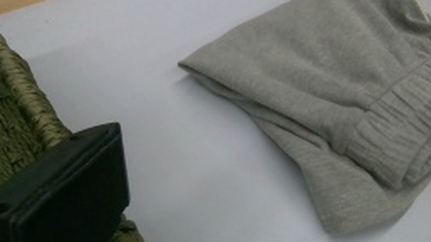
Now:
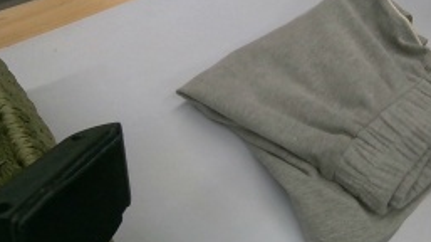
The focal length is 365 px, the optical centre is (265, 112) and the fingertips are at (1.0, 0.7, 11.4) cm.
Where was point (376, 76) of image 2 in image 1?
[385, 51]
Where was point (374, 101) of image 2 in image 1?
[385, 75]
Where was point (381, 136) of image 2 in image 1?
[393, 110]
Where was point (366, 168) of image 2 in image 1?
[381, 141]
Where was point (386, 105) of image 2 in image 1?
[397, 79]
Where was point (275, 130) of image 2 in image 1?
[285, 102]
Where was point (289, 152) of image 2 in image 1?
[299, 124]
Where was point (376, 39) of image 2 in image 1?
[383, 16]
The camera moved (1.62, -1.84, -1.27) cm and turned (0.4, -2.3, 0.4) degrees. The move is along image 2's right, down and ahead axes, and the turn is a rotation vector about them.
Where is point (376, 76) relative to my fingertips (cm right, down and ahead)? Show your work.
In image 1: (385, 51)
Lens distortion: small
With the camera's turn undone = (385, 51) rotated by (-0.4, 2.3, -0.4) degrees = (401, 52)
Parallax in x = 401 - 376 = 25 px
Pixels from centre = 401 - 265 = 136 px
Depth = (focal length * move right - pixels from centre * move ahead) / parallax = (365 * 1.62 - 136 * (-1.27)) / 25 = (591.3 - (-172.72)) / 25 = 764.02 / 25 = 30.6 cm
Right of the camera = (x - centre x) * depth / focal length = (376 - 265) * 30.6 / 365 = 9.3 cm
Down from the camera = (y - centre y) * depth / focal length = (76 - 112) * 30.6 / 365 = -3.0 cm
From the fingertips = (right, down, depth) - fingertips = (9.3, -3.0, 30.6) - (1.0, 0.7, 11.4) = (8.3, -3.7, 19.2) cm
Between the fingers? no
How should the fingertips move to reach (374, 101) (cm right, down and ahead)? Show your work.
In image 1: (385, 75)
Lens distortion: small
With the camera's turn undone = (385, 75) rotated by (-0.4, 2.3, -0.4) degrees = (401, 76)
Parallax in x = 401 - 374 = 27 px
Pixels from centre = 401 - 265 = 136 px
Depth = (focal length * move right - pixels from centre * move ahead) / parallax = (365 * 1.62 - 136 * (-1.27)) / 27 = (591.3 - (-172.72)) / 27 = 764.02 / 27 = 28.3 cm
Right of the camera = (x - centre x) * depth / focal length = (374 - 265) * 28.3 / 365 = 8.5 cm
Down from the camera = (y - centre y) * depth / focal length = (101 - 112) * 28.3 / 365 = -0.9 cm
From the fingertips = (right, down, depth) - fingertips = (8.5, -0.9, 28.3) - (1.0, 0.7, 11.4) = (7.5, -1.6, 16.9) cm
Between the fingers? no
